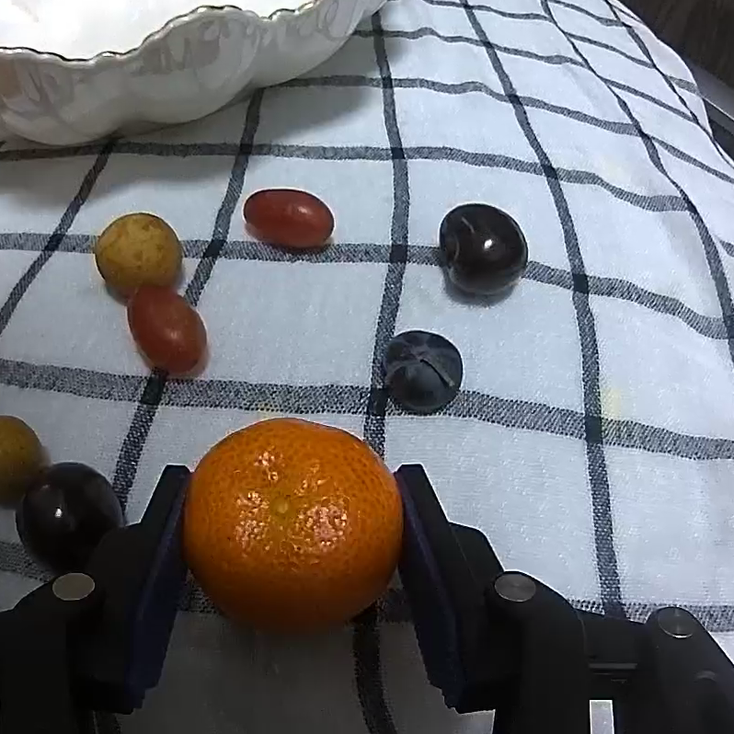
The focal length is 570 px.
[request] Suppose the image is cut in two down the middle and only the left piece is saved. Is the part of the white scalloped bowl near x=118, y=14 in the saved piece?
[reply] Yes
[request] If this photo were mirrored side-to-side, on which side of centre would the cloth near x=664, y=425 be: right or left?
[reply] Left
